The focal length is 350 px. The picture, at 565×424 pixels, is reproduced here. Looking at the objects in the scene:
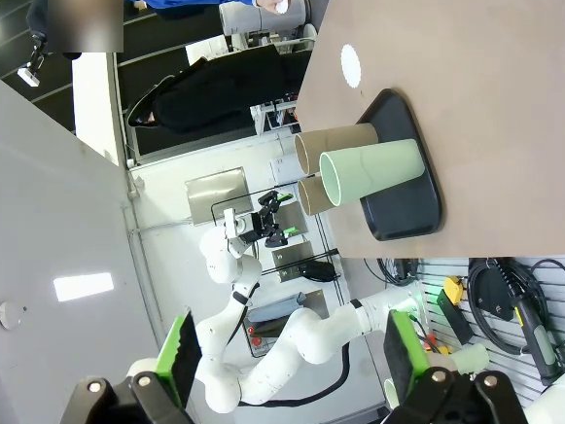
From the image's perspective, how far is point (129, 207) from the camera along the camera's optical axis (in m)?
4.027

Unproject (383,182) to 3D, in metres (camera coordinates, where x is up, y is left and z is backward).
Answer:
(0.046, -0.157, -0.535)

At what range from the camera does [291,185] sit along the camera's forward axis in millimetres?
4426

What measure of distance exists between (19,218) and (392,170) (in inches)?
88.23

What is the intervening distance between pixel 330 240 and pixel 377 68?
3.668 metres

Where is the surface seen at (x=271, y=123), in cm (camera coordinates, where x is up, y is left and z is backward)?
(100.6, 12.1, -393.3)

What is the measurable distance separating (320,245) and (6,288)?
333.7cm

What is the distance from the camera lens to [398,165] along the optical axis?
53.1cm

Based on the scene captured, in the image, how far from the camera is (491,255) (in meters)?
0.430

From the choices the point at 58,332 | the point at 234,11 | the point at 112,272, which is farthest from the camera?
the point at 112,272

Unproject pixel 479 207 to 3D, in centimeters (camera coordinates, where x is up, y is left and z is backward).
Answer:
(0.7, -26.9, -43.4)

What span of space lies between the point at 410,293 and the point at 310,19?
287.3 centimetres

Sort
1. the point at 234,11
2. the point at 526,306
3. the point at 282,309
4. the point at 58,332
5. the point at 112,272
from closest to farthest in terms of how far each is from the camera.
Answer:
the point at 526,306 < the point at 58,332 < the point at 234,11 < the point at 112,272 < the point at 282,309

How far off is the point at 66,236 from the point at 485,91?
2810 millimetres

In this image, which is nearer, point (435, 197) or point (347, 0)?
point (435, 197)

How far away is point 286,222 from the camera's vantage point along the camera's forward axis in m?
4.257

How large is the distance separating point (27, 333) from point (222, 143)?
348.7 centimetres

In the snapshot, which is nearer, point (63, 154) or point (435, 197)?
point (435, 197)

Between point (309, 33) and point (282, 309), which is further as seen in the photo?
point (282, 309)

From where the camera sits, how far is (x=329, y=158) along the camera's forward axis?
521 mm

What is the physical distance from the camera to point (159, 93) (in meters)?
2.407

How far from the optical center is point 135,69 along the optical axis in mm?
4294

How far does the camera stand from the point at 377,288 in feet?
10.267
